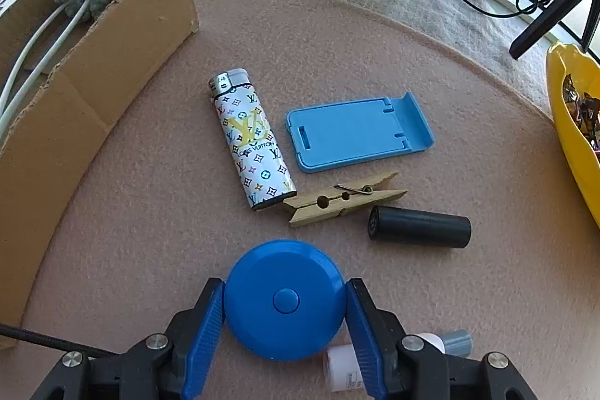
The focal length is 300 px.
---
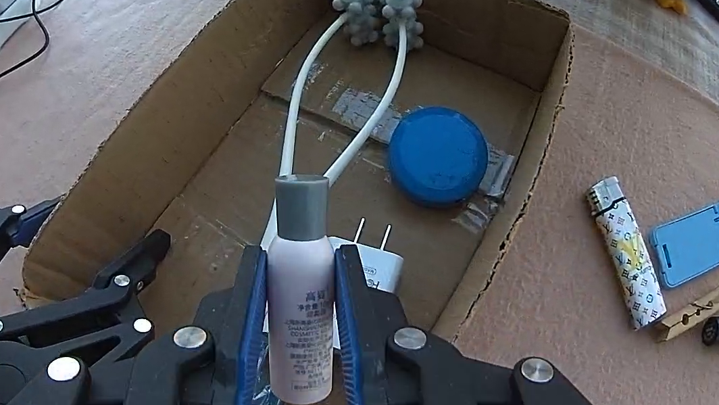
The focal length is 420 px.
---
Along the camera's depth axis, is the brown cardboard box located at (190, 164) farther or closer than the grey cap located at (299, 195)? farther
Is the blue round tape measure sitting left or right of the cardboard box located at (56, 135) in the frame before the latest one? right
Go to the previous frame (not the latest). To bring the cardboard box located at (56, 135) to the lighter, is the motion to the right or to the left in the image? right
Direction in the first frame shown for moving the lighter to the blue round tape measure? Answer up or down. down
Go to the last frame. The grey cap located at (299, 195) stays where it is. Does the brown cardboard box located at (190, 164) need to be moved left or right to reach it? right
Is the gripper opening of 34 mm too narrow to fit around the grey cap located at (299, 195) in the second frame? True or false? false
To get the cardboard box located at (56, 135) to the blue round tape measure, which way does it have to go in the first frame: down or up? down
